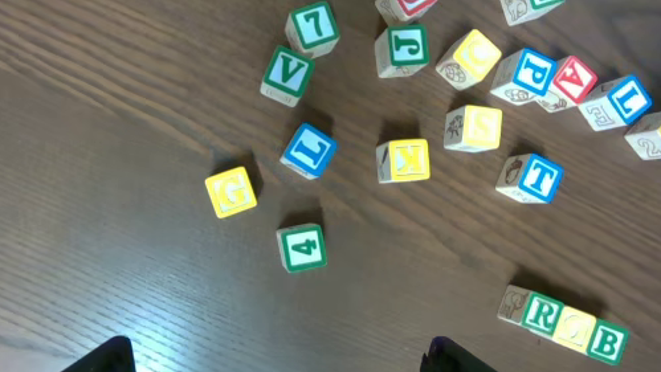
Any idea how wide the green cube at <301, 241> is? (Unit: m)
0.033 meters
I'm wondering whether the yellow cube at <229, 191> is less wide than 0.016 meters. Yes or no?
No
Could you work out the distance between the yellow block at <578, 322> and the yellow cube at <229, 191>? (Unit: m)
0.291 meters
